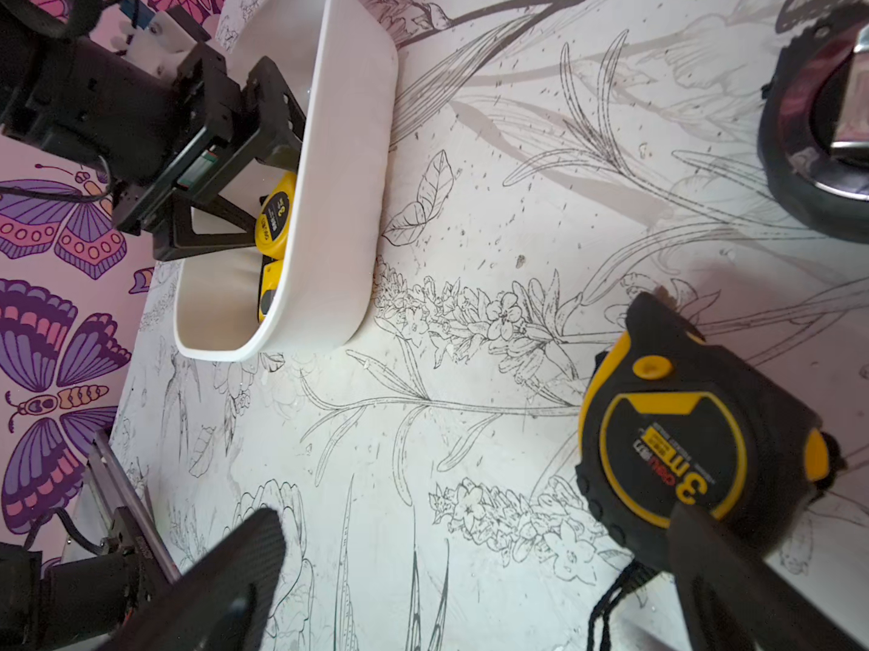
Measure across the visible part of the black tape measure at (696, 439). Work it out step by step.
Real span ≈ 5.9 cm
Endpoints: (622, 544), (750, 366)
Apparent span = sqrt((750 - 622)^2 + (544 - 366)^2) = 219 px
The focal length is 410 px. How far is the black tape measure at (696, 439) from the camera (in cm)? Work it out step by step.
Distance from the camera = focal length * real span / apparent span = 410 * 5.9 / 219 = 11.0 cm
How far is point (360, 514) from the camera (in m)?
0.237
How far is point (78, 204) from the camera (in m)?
0.576
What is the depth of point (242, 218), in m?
0.282
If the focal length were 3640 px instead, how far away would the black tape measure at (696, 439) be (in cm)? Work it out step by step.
Distance from the camera = focal length * real span / apparent span = 3640 * 5.9 / 219 = 98.1 cm
